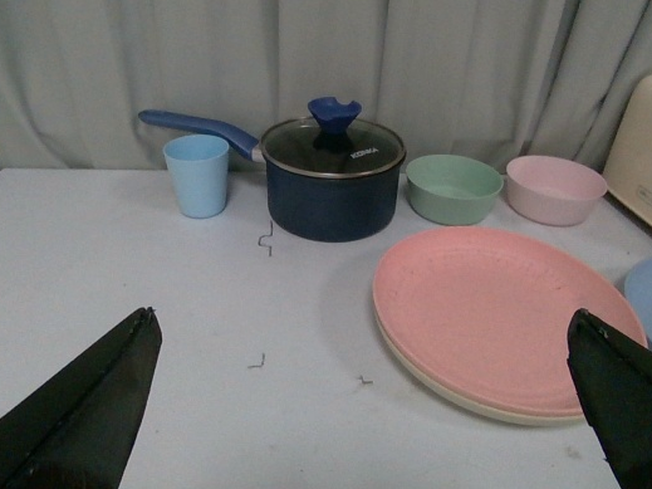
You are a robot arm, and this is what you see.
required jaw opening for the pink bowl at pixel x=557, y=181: 11cm
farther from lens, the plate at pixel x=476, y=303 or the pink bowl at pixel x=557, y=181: The pink bowl
